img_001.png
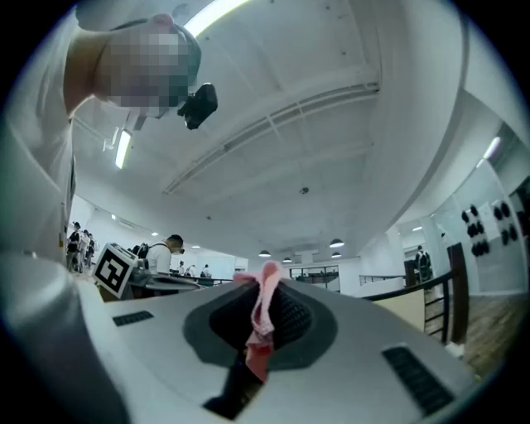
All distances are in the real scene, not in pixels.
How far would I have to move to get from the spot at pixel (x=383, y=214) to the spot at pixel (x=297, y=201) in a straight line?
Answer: Around 8.1 ft, point to point.
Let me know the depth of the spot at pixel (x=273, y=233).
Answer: About 18.9 ft.
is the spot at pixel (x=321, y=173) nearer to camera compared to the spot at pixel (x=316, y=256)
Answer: yes
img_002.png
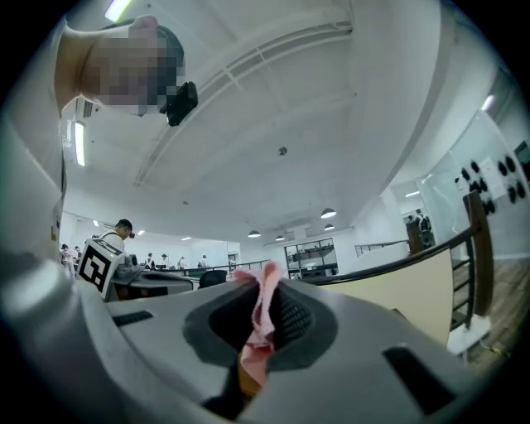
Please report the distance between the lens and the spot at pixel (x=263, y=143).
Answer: About 8.7 ft.
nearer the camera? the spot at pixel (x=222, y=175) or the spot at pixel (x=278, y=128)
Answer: The spot at pixel (x=278, y=128), I think.
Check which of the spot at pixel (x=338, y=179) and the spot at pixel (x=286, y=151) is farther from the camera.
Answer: Probably the spot at pixel (x=338, y=179).
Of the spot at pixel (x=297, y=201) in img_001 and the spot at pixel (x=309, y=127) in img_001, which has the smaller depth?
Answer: It looks like the spot at pixel (x=309, y=127) in img_001 is nearer.
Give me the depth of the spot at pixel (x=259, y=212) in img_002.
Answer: It's about 18.2 ft away.
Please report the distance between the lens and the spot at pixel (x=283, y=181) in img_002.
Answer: I'd say 12.9 ft.
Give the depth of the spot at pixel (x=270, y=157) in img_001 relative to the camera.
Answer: Roughly 8.7 ft.
